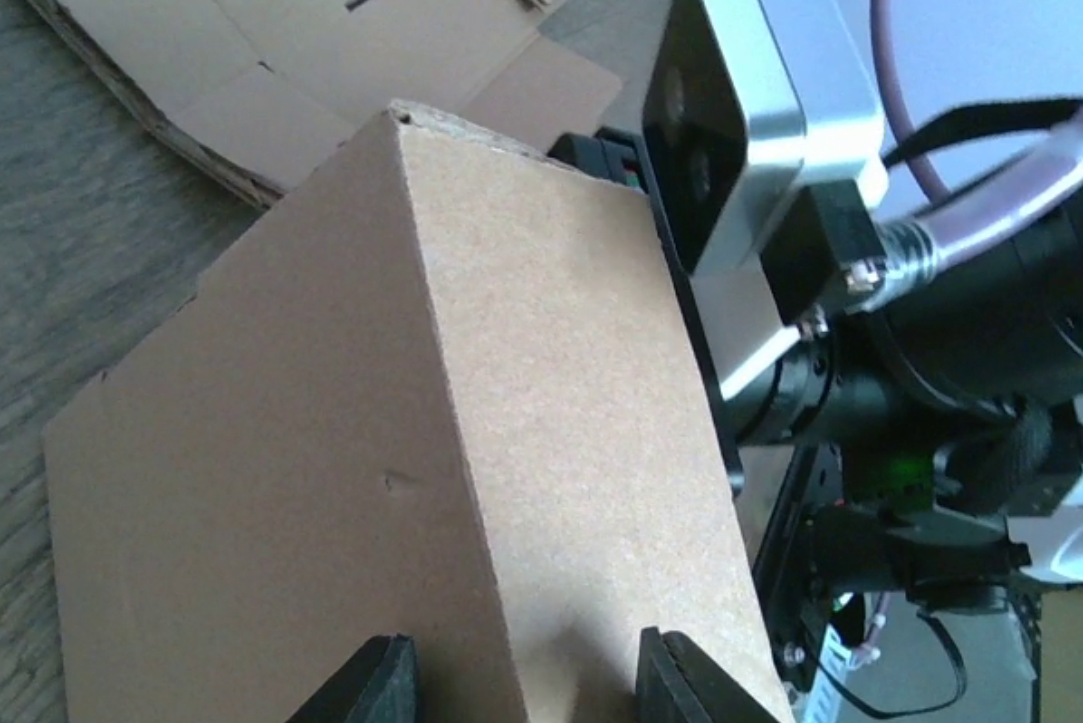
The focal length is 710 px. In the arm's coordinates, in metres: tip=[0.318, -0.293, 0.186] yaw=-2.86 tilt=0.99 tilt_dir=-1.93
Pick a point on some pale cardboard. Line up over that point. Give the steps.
Pale cardboard: at (417, 419)
Spot straight below the gripper: (527, 676)
Error right in the picture ≈ -0.019 m
Error up in the picture ≈ 0.032 m
Picture right, in the arm's axes = (cos(yaw), sin(yaw)) = (cos(-2.86), sin(-2.86)) = (-0.961, -0.278)
Picture up, in the arm's axes = (-sin(yaw), cos(yaw)) = (0.278, -0.961)
Move = error right * picture right + error up * picture up = -0.019 * (-0.961, -0.278) + 0.032 * (0.278, -0.961) = (0.027, -0.025) m
Goal = tip + move = (0.318, -0.293) + (0.027, -0.025) = (0.345, -0.318) m
Length of the move = sqrt(0.027^2 + (-0.025)^2) = 0.037 m
Lined up to begin with (within 0.02 m)? 0.037 >= 0.02, so no
